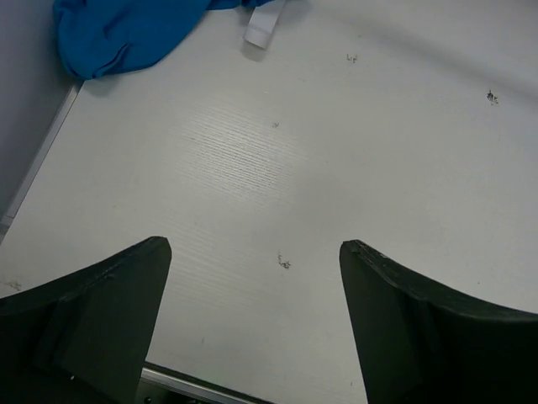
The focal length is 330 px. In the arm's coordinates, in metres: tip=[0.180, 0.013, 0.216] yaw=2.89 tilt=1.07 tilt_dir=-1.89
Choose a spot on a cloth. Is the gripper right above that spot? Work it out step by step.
Cloth: at (107, 37)
Spot straight below the gripper: (235, 257)
Error right in the picture ≈ -0.151 m
Error up in the picture ≈ 0.241 m
Picture right, in the arm's axes = (cos(yaw), sin(yaw)) = (cos(2.89), sin(2.89)) = (-0.969, 0.249)
Picture up, in the arm's axes = (-sin(yaw), cos(yaw)) = (-0.249, -0.969)
Move = error right * picture right + error up * picture up = -0.151 * (-0.969, 0.249) + 0.241 * (-0.249, -0.969) = (0.086, -0.271) m
Target = tip + move = (0.180, 0.013) + (0.086, -0.271) = (0.266, -0.258) m
Length of the move = sqrt(0.086^2 + (-0.271)^2) = 0.284 m
Lined up (within 0.02 m)? 0.284 >= 0.02, so no
